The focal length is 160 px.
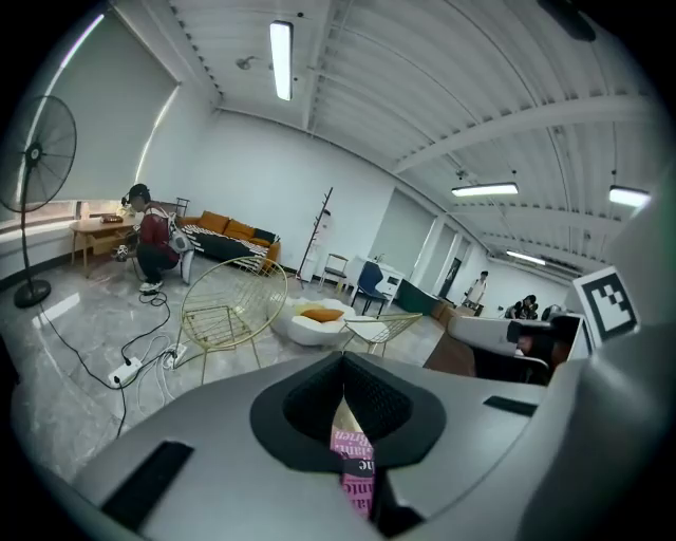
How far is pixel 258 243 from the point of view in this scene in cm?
261.5

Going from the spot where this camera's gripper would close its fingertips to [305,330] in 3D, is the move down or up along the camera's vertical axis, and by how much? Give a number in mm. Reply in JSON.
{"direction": "down", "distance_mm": 376}

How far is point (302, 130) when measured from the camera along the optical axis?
2.35 meters

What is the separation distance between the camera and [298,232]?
299.9 cm

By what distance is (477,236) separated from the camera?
12.855 feet

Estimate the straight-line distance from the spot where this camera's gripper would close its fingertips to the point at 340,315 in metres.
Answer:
1.39

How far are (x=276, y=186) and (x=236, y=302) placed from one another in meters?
2.25

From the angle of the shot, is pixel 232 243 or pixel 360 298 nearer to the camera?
pixel 232 243

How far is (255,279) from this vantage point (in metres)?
2.22

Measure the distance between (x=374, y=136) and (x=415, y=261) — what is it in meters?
2.98

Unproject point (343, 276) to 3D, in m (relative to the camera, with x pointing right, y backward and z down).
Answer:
(0.039, -2.743, 0.074)

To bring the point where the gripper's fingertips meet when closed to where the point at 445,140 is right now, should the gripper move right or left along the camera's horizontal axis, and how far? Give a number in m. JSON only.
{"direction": "right", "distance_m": 1.416}

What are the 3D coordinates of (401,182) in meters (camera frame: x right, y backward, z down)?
(1.346, -3.181, -2.008)

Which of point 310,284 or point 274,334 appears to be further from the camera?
point 310,284

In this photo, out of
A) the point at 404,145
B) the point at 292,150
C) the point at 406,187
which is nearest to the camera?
the point at 404,145

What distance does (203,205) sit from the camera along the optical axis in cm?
236.9

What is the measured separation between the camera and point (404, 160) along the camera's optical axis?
2556mm

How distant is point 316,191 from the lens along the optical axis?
2.86 meters

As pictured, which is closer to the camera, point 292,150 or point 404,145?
point 404,145

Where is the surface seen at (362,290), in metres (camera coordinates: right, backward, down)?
(0.315, -2.347, 0.268)

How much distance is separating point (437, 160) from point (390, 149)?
0.87 meters

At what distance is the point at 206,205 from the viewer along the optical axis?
94.14 inches

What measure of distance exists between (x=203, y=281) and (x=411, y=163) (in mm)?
3625

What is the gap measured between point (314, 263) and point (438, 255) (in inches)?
134.27

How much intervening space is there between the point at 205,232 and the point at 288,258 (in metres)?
1.57

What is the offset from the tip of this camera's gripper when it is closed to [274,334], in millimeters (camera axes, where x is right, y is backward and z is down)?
(-610, -1207, 505)

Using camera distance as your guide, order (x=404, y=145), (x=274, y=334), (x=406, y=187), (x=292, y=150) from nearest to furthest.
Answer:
(x=274, y=334) < (x=404, y=145) < (x=292, y=150) < (x=406, y=187)
